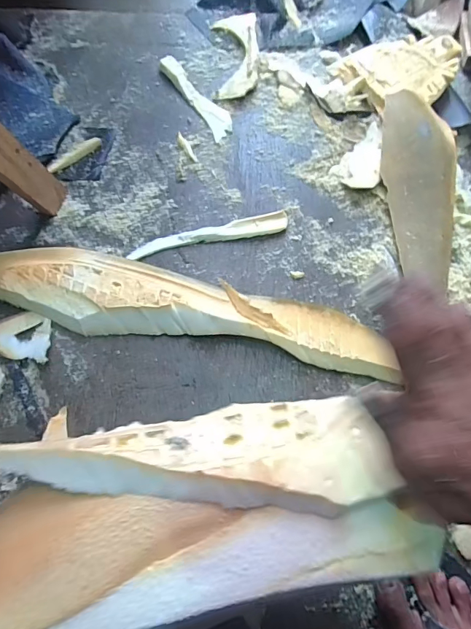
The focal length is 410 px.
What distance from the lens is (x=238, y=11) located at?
33.35 inches

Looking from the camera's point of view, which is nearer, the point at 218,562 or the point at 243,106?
the point at 218,562

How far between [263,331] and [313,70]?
21.02 inches

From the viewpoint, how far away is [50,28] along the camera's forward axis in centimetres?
84.3

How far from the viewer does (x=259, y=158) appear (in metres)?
0.723

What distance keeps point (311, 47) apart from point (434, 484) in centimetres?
83.1

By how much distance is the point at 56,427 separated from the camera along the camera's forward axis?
565 mm

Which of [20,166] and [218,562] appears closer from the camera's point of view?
[218,562]

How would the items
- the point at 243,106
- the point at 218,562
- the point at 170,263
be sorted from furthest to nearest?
the point at 243,106 → the point at 170,263 → the point at 218,562

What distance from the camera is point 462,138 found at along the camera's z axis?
2.323 feet

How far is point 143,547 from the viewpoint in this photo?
28.4cm

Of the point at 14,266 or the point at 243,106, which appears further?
the point at 243,106

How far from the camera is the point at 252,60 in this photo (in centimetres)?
77.1

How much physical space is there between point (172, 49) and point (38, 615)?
90.3 cm

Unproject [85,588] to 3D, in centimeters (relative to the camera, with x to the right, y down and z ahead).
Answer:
(-9.9, 18.1, 27.4)

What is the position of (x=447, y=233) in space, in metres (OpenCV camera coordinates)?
(0.328, -0.125, 0.640)

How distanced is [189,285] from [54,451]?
1.187ft

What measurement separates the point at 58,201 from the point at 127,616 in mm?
611

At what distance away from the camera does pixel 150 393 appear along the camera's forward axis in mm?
585

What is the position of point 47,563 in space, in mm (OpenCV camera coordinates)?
(-124, 164, 272)

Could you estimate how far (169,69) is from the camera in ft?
2.552

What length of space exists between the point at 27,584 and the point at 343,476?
0.733 feet

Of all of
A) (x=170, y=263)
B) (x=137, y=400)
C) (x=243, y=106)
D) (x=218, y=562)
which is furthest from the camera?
(x=243, y=106)
